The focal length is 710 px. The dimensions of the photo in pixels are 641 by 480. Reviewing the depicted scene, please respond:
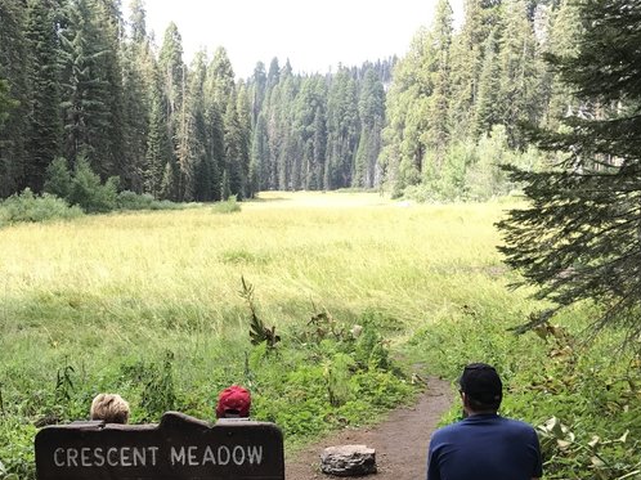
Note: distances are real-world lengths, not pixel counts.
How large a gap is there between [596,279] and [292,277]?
9.83 metres

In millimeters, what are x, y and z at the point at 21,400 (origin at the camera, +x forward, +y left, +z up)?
(7839, 3431, -1846)

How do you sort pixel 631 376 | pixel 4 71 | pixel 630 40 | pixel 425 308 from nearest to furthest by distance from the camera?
pixel 630 40 < pixel 631 376 < pixel 425 308 < pixel 4 71

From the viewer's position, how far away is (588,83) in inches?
287

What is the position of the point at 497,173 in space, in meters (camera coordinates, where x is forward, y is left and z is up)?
(44.32, -10.74, 4.07)

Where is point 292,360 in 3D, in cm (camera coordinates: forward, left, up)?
(1006, 40, -173)

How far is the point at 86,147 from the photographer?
48112 millimetres

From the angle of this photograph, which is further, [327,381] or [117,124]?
[117,124]

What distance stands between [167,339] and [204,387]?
256cm

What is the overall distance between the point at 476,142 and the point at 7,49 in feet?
119

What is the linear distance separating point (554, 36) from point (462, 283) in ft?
152

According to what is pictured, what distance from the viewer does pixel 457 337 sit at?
1170 centimetres

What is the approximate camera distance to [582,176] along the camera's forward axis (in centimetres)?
723

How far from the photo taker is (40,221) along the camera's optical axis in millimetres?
32270

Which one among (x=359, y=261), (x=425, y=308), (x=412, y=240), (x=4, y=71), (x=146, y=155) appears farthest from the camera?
(x=146, y=155)

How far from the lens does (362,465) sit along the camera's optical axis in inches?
264

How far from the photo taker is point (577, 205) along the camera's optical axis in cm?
710

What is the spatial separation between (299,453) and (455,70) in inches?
2546

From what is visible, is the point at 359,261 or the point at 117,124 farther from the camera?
the point at 117,124

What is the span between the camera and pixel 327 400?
8750 millimetres

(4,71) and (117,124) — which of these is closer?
(4,71)

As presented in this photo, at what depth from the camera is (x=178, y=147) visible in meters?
69.2

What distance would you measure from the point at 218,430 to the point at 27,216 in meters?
33.7
